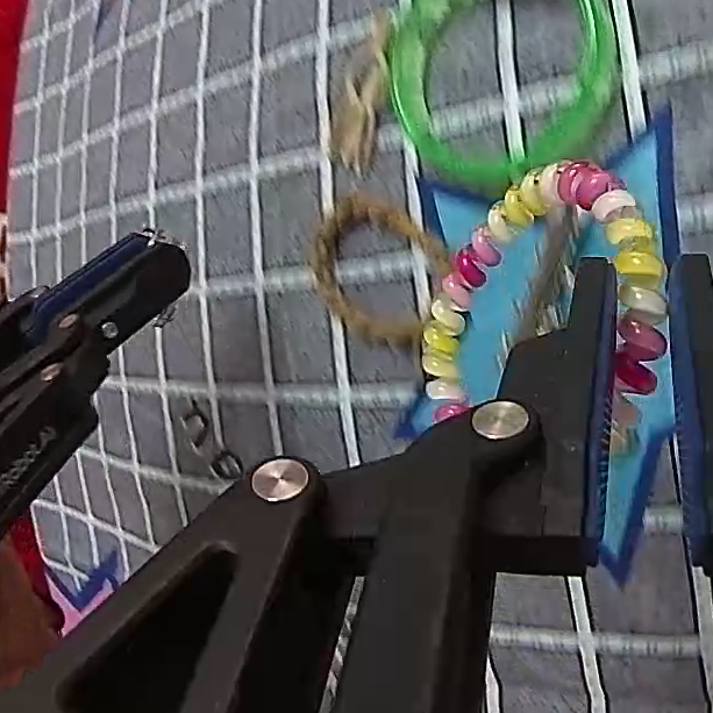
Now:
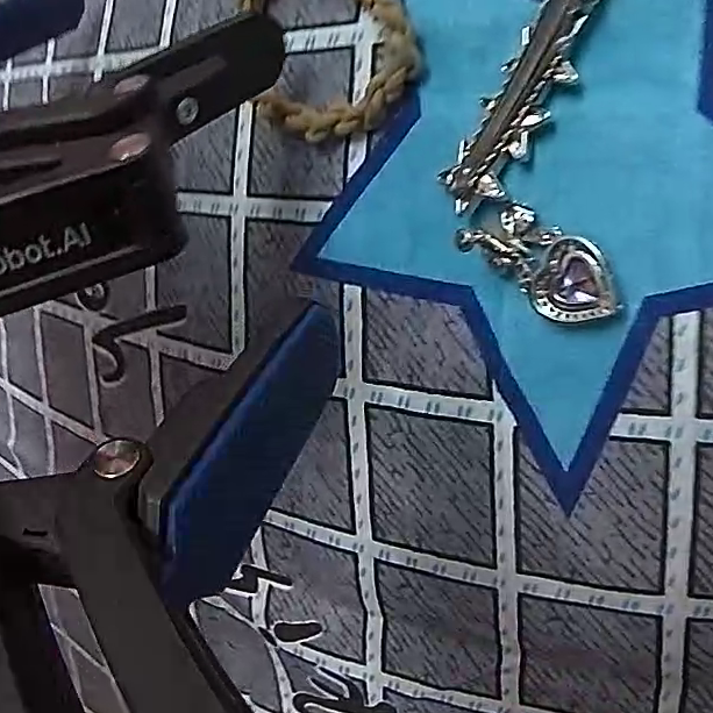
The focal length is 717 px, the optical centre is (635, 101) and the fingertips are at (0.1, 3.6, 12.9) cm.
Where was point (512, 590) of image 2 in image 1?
[590, 648]
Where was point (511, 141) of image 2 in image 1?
[539, 333]
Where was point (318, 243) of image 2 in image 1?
[409, 417]
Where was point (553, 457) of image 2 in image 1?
[605, 549]
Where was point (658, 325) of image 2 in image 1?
[664, 446]
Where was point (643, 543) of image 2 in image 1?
[679, 602]
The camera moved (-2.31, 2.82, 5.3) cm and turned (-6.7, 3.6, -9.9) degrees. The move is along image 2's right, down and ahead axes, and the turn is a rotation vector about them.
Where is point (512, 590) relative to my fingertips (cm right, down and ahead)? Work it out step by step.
Same point in image 1: (590, 648)
Lens distortion: too large to triangulate
Depth by eye ≈ 13.5 cm
Right of the camera ≈ -2.8 cm
Down from the camera ≈ 11.2 cm
Offset = (right, down, depth) − fingertips = (-2.8, 11.2, 13.5) − (0.1, 3.6, 12.9) = (-2.9, 7.6, 0.6) cm
If I closed now, would that point be between the fingertips? no
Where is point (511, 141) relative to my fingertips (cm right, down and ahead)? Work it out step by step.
Same point in image 1: (539, 333)
Lens distortion: too large to triangulate
Depth by eye ≈ 14.7 cm
Right of the camera = (x − centre x) × depth ÷ focal length = (511 − 635) × 14.7 ÷ 717 = -2.5 cm
Down from the camera = (y − centre y) × depth ÷ focal length = (141 − 101) × 14.7 ÷ 717 = 0.8 cm
Offset = (right, down, depth) − fingertips = (-2.5, 0.8, 14.7) − (0.1, 3.6, 12.9) = (-2.6, -2.8, 1.8) cm
If I closed now, would that point be between the fingertips? no
